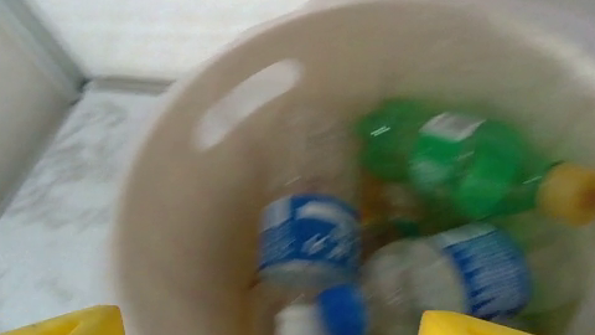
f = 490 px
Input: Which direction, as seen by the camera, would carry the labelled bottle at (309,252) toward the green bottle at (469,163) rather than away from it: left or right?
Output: Right
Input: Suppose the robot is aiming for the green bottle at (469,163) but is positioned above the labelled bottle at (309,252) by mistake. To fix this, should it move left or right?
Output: Right
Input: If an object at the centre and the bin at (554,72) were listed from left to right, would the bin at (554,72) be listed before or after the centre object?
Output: After
